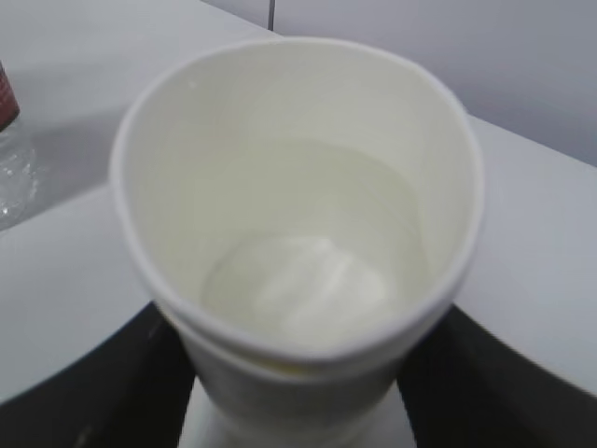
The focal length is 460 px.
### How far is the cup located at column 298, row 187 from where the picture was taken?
Along the camera's viewing axis, the cup located at column 298, row 187 is 13.4 centimetres out.

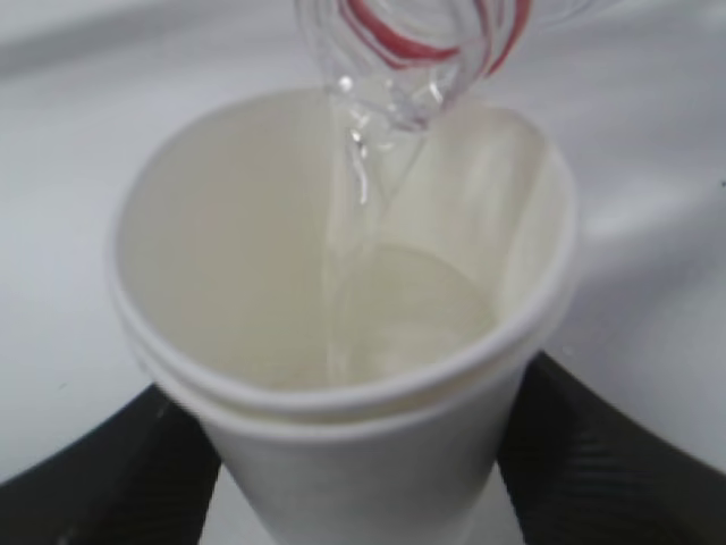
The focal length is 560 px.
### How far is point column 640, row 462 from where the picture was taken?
Along the camera's viewing axis, point column 640, row 462 is 7.3 centimetres out.

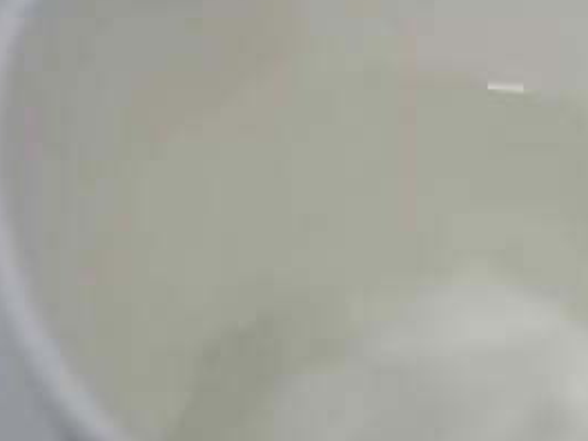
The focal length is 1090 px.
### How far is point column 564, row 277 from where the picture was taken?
Along the camera's viewing axis, point column 564, row 277 is 13.4 centimetres out.

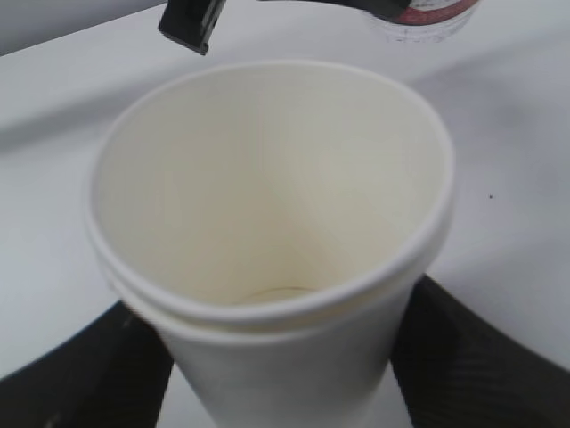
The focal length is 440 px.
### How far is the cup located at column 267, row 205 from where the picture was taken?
Along the camera's viewing axis, the cup located at column 267, row 205 is 12.8 centimetres out.

